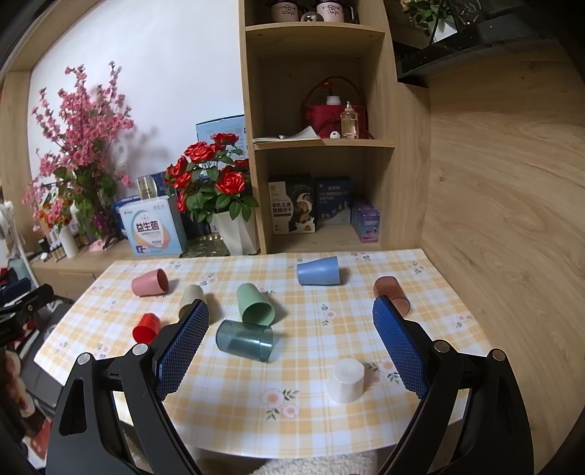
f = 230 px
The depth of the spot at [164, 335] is 3.1 in.
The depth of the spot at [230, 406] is 11.6 in.
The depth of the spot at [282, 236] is 36.1 in.
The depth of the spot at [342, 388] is 10.7 in.
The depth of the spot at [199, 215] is 26.6 in.
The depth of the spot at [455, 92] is 14.0 in.
